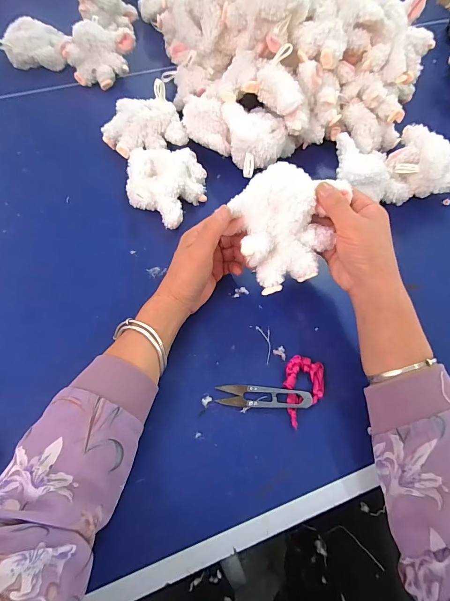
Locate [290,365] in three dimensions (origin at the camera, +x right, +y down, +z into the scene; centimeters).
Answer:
(7.5, 7.4, 36.7)

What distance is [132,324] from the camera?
0.343 m

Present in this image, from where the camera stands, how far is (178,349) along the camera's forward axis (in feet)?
1.243

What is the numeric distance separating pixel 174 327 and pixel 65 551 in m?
0.205

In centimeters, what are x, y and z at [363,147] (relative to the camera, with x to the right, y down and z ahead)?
(21.4, -23.5, 49.9)

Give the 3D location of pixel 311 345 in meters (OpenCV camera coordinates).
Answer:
(0.104, 0.055, 0.390)

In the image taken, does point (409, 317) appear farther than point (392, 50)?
No

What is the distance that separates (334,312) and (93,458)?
308mm

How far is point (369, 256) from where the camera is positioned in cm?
32.0

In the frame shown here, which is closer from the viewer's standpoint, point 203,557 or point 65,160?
point 203,557

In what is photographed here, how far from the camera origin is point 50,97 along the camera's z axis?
576 millimetres

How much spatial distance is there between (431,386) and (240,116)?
0.415 m

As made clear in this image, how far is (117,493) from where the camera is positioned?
0.299 m

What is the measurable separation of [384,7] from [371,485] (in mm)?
623

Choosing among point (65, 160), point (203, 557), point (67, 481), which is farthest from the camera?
point (65, 160)

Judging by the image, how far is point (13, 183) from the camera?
49.3 centimetres

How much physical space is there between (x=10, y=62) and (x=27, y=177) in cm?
29.0

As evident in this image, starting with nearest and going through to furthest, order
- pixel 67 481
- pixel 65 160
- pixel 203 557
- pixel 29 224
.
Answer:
pixel 67 481
pixel 203 557
pixel 29 224
pixel 65 160

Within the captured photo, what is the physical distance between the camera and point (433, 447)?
278mm

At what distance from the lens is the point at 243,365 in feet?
1.234

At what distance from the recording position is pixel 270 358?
1.249 feet

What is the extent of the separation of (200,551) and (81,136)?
596 mm
